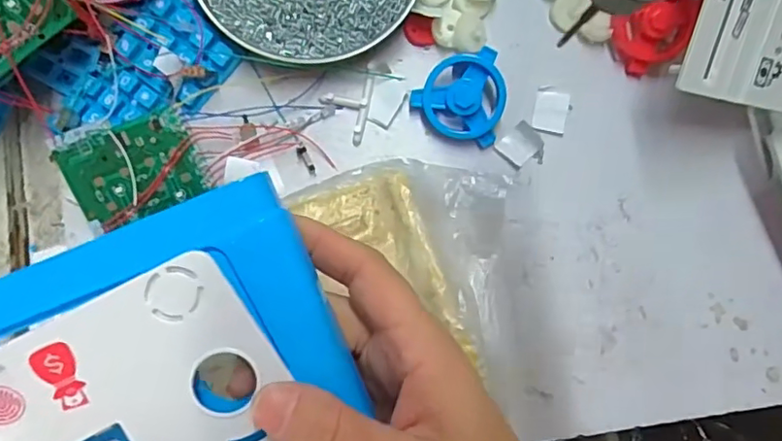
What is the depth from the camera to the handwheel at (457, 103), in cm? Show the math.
Opposite edges: (483, 46), (482, 149)
Physical span across the line of sight: about 6.1 cm
Apparent span = sqrt((483 - 482)^2 + (149 - 46)^2) = 103 px
Focal length: about 570 px
Depth = focal length * physical span / apparent span = 570 * 6.1 / 103 = 33.8 cm
